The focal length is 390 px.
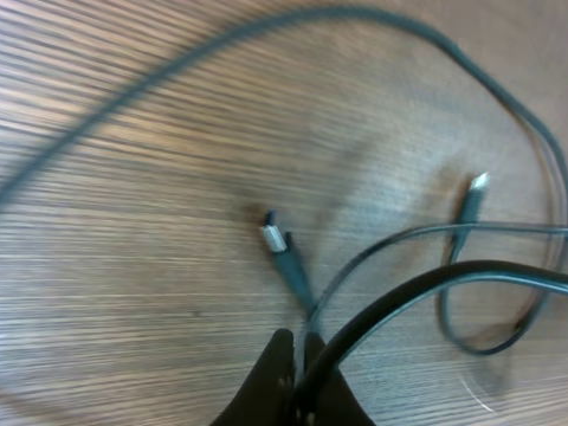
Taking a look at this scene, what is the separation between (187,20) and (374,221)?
11.6 centimetres

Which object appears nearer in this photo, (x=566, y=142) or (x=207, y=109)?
(x=207, y=109)

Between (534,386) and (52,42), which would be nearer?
(52,42)

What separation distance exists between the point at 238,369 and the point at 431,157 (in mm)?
136

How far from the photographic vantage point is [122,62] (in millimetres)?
123

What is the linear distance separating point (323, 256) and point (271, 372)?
0.109 m

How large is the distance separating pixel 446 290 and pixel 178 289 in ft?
0.504

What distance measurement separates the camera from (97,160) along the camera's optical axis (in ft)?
0.421

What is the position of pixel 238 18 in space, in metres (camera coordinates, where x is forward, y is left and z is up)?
(0.134, 0.016, 0.068)

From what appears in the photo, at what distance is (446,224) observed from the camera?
0.205 m

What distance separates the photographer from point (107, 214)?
0.134 metres

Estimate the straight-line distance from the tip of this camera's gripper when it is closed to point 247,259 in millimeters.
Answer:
70

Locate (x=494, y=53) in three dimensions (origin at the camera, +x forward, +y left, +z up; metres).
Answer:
(0.186, -0.105, 0.080)

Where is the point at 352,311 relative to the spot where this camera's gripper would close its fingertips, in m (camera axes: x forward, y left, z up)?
(0.099, -0.031, -0.016)

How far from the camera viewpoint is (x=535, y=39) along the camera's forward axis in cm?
19.5

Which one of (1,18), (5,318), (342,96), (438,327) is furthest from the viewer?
(438,327)

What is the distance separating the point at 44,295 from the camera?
133 millimetres

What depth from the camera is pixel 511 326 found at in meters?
0.262

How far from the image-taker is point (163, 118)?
13.3 cm

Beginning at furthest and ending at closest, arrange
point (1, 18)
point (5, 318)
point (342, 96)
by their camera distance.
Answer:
1. point (342, 96)
2. point (5, 318)
3. point (1, 18)

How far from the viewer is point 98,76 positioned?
0.122 metres

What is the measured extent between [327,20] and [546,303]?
26.0 cm

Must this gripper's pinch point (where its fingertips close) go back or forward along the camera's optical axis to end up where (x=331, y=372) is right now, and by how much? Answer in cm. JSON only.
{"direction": "back", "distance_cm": 2.5}

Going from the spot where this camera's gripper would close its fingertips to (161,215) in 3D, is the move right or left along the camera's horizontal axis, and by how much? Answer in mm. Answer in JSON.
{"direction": "left", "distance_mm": 48}

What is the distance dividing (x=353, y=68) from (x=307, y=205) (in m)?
0.060

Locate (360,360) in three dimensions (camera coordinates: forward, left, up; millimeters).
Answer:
(206, -42, -80)
